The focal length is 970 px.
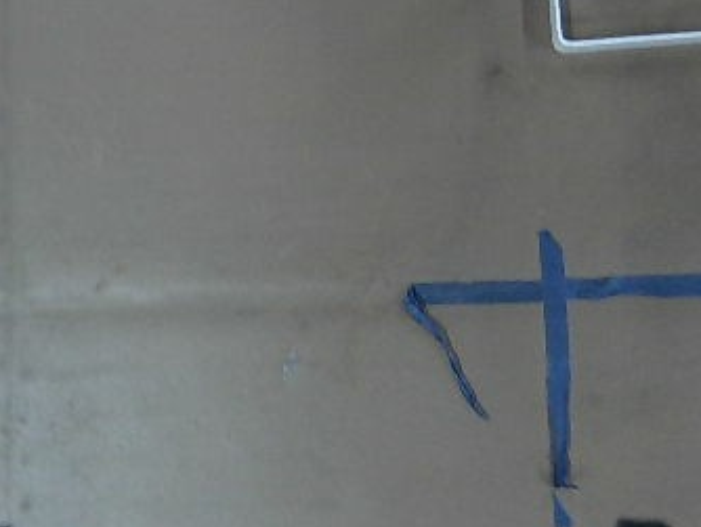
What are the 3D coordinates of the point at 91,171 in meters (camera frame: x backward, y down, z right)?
(-0.457, -0.044, -0.125)

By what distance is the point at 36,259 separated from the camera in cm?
45.6

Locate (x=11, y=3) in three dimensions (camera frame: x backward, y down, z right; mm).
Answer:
(-462, -130, -168)

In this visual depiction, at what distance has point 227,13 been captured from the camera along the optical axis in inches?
18.01

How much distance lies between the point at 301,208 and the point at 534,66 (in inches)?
4.91

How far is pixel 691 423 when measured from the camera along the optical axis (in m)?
0.441

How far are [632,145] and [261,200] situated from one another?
0.553ft

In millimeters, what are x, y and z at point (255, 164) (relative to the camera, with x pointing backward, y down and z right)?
(-454, -46, -45)

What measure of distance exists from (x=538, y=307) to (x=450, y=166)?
0.074m

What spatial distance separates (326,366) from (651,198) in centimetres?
16.3

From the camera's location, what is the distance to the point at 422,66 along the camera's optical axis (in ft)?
1.484

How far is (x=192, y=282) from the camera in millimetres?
453

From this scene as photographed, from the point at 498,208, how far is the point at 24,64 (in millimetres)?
239

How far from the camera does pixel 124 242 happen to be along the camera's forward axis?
455mm

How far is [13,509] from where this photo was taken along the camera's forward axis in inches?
17.81

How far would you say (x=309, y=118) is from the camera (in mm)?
454

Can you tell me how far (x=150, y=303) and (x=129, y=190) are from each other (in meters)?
0.055

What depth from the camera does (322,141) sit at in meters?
0.453
